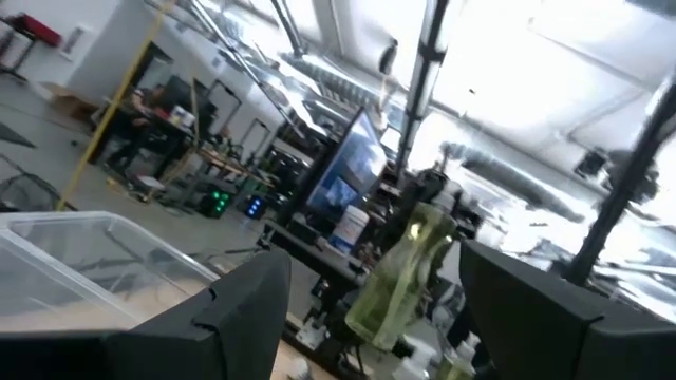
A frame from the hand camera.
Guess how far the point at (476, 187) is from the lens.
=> 4.78 meters
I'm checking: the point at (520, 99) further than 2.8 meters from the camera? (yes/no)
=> yes
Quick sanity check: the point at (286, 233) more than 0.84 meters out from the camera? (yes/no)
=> yes
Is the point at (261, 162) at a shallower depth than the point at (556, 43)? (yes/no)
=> no
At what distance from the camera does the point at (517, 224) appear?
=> 4.71 meters
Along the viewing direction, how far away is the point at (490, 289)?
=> 0.09 meters
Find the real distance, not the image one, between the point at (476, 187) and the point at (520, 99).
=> 1.40 meters
